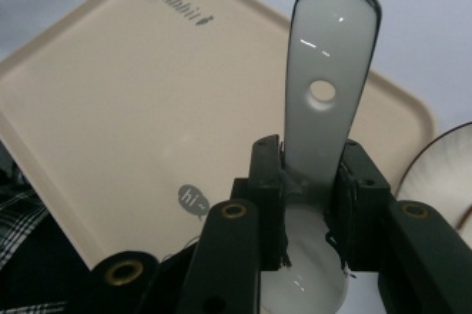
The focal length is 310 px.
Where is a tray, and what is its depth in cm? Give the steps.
Pixel: (130, 106)
Edges: (39, 193), (282, 18)
Size in pixels = √((282 - 39)² + (193 - 18)²) = 299 px
True size ≈ 26.7 cm
Distance from the camera = focal length × true size / size in pixels = 310 × 26.7 / 299 = 27.7 cm
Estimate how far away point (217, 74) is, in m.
0.29
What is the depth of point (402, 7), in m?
0.30
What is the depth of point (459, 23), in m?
0.29
